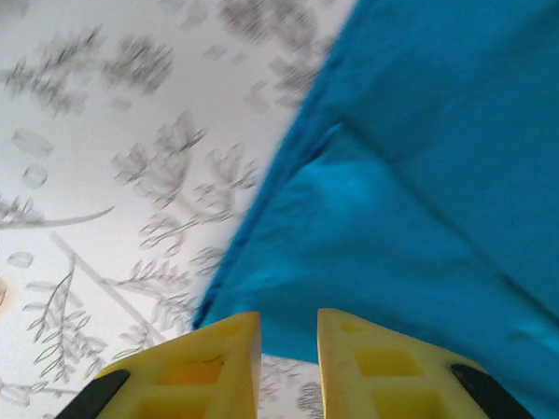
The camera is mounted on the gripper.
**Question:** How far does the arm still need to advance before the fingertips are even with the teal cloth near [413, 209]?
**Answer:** 0.088 m.

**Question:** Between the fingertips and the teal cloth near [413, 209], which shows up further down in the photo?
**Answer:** The fingertips.

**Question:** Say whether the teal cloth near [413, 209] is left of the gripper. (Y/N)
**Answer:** N.

